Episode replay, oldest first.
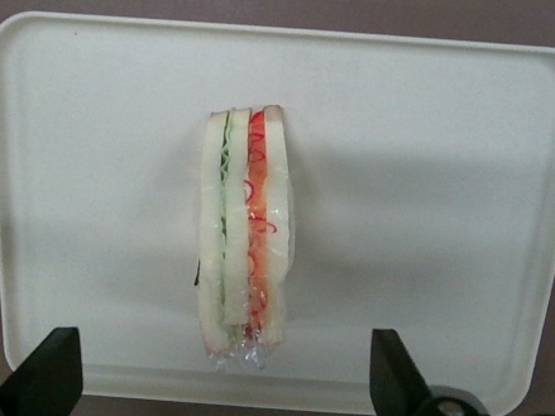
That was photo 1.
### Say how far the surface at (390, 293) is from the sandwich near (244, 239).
~13.5 cm.

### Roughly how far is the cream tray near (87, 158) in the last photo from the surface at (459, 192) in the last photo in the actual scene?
~24.6 cm.

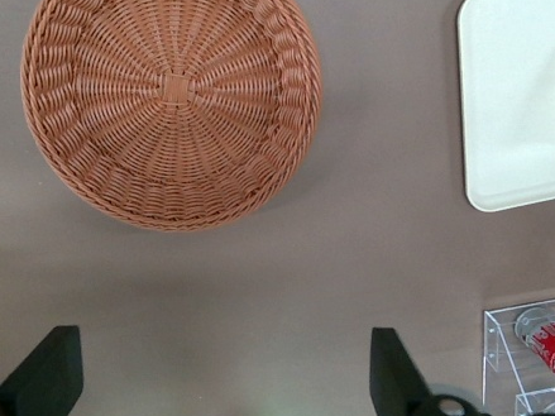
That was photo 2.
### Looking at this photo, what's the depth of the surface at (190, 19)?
~48.4 cm.

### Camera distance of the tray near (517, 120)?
~58.0 cm.

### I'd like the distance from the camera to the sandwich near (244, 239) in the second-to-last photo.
~26.2 cm.

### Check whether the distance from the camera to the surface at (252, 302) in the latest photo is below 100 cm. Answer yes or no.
Yes.

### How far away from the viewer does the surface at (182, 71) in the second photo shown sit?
~50.2 cm.

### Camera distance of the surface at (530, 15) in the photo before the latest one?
~29.5 cm.

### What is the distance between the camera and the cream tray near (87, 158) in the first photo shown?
~31.9 cm.

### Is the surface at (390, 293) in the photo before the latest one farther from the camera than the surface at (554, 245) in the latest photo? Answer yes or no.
No.

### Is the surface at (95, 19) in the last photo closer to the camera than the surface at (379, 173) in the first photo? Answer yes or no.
No.

